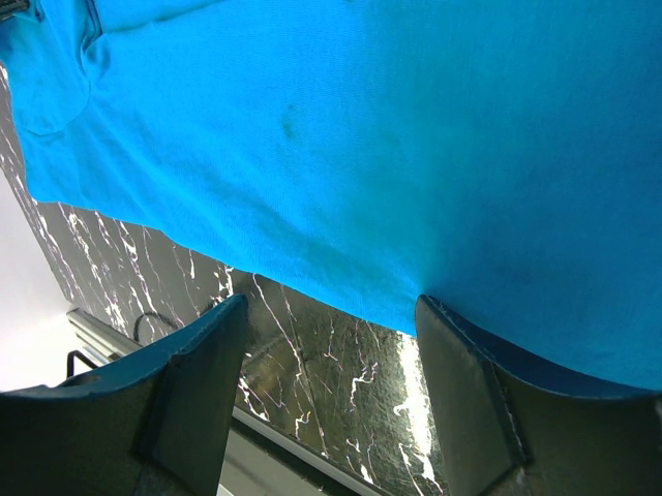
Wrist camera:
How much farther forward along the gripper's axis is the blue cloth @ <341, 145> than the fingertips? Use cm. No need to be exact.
Around 5 centimetres
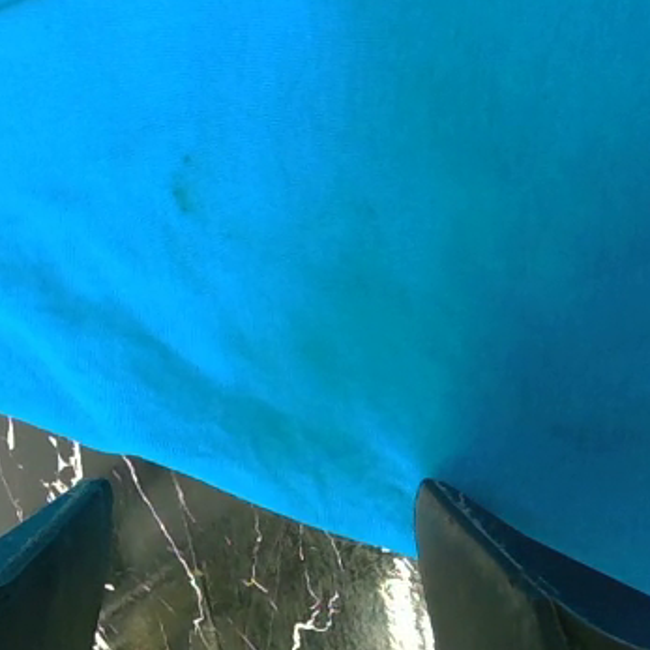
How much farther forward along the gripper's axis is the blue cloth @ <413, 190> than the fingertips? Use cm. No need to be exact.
Around 3 centimetres
